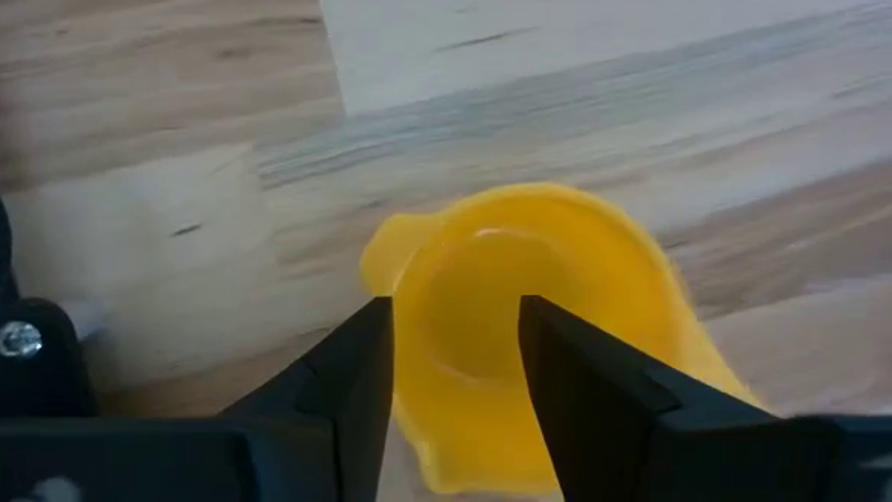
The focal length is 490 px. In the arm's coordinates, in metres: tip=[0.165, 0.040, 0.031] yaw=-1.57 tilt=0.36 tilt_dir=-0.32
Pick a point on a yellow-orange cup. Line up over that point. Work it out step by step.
Yellow-orange cup: pixel (478, 305)
Where the gripper would land: (432, 301)
Offset right in the picture ≈ 0.013 m
Offset up in the picture ≈ -0.002 m
Picture right, in the arm's axes = (cos(yaw), sin(yaw)) = (cos(-1.57), sin(-1.57)) = (0.001, -1.000)
Picture up, in the arm's axes = (-sin(yaw), cos(yaw)) = (1.000, 0.001)
Move = offset right × picture right + offset up × picture up = 0.013 × (0.001, -1.000) + (-0.002) × (1.000, 0.001) = (-0.002, -0.013) m
Target = tip + move = (0.165, 0.040) + (-0.002, -0.013) = (0.163, 0.027) m
Length of the move = √((-0.002)² + (-0.013)²) = 0.013 m
Lined up before moving (within 0.02 m)? 0.013 < 0.02, so yes
